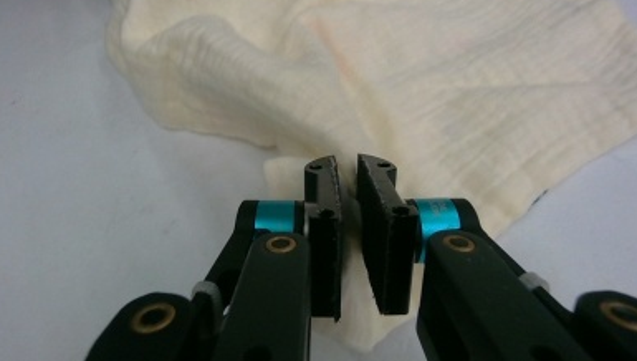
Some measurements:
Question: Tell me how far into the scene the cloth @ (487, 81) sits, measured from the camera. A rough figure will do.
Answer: Its depth is about 20 cm.

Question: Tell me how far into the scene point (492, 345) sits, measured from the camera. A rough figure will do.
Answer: Its depth is about 5 cm.

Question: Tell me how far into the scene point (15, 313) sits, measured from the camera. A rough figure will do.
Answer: Its depth is about 14 cm.

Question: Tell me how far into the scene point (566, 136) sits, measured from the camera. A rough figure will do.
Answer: Its depth is about 18 cm.

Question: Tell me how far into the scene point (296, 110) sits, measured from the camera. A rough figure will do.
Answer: Its depth is about 14 cm.

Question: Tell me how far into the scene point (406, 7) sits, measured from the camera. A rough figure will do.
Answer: Its depth is about 21 cm.

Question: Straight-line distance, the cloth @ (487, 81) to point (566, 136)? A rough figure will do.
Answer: It comes to 5 cm.

